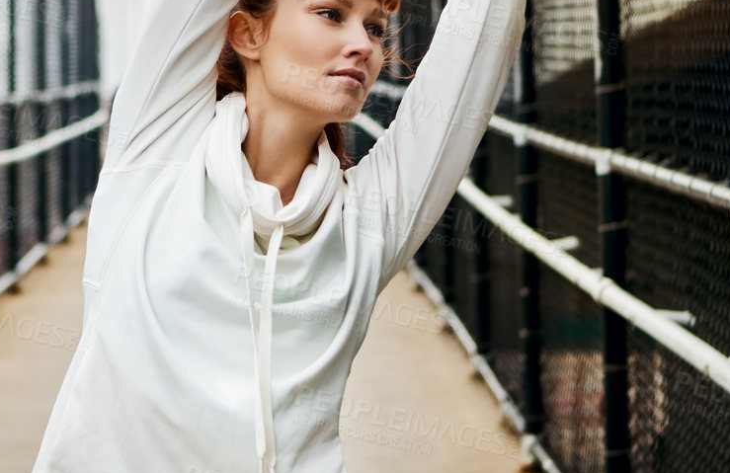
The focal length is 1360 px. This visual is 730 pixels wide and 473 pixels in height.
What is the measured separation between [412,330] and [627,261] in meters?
4.17

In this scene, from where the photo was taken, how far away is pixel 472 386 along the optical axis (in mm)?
6901

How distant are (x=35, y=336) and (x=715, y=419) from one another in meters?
5.64

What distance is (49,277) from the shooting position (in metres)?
10.5

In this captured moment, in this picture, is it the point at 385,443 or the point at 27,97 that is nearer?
the point at 385,443

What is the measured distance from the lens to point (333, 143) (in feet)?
6.80

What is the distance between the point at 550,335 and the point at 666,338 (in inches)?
104

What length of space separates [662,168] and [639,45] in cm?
168

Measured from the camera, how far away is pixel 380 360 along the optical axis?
7.47m

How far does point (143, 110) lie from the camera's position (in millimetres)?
1853

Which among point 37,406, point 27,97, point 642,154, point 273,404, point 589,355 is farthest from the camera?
point 27,97

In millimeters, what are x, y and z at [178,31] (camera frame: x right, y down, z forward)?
(-252, -277, 1824)

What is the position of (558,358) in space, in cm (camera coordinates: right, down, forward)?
(79, 50, 561)

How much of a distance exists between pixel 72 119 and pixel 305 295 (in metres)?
12.4

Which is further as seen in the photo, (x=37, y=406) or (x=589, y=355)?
(x=37, y=406)

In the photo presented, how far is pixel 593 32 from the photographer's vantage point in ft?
16.4

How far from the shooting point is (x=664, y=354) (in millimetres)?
4072

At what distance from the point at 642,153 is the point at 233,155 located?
2.59 m

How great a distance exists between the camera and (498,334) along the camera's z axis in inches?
263

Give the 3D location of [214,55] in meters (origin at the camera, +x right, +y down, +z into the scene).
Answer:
(-0.21, -0.25, 1.88)

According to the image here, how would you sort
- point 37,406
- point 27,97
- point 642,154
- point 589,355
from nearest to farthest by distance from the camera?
point 642,154 < point 589,355 < point 37,406 < point 27,97

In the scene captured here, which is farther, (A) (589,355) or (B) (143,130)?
(A) (589,355)

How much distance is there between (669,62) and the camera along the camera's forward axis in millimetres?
3921
